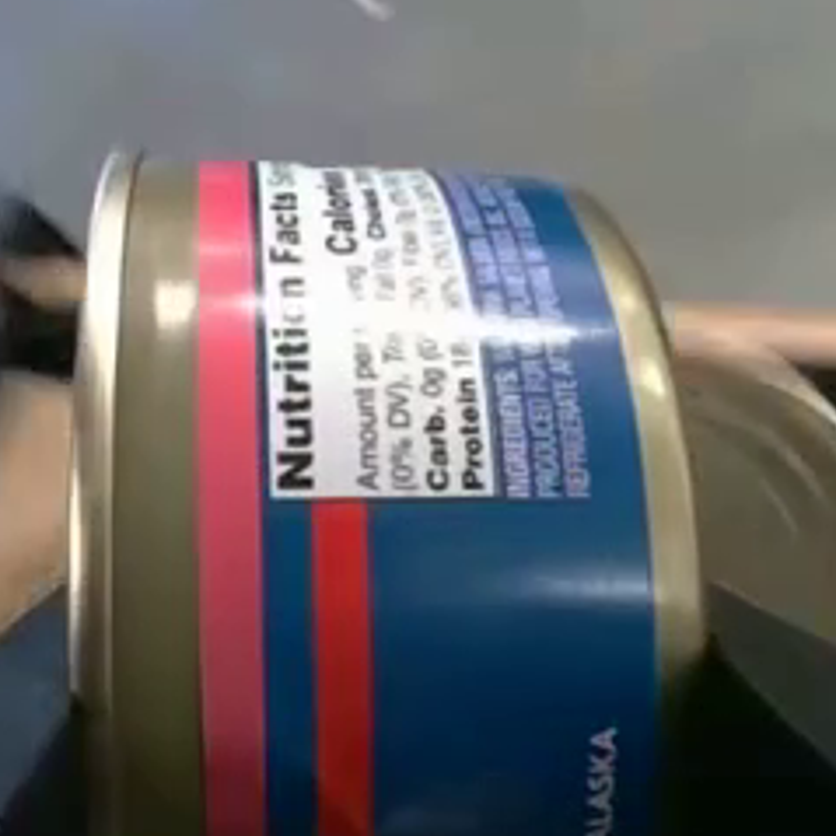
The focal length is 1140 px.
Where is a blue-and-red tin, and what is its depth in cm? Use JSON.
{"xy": [383, 592], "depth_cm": 7.6}
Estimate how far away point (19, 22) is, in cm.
211.8
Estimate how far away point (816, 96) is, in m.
1.425
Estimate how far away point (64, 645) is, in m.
0.081
